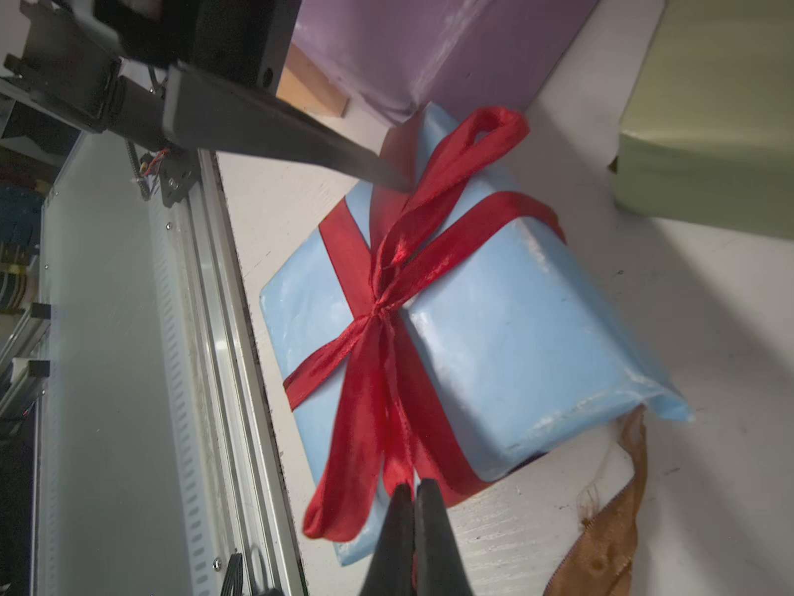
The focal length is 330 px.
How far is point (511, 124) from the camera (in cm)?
12.4
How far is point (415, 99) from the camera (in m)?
0.15
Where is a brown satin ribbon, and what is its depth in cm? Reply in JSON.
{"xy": [593, 572], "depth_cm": 15.1}
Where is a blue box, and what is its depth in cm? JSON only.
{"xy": [537, 365], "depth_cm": 10.8}
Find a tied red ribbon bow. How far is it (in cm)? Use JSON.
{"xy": [391, 435], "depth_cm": 12.4}
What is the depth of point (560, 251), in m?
0.12
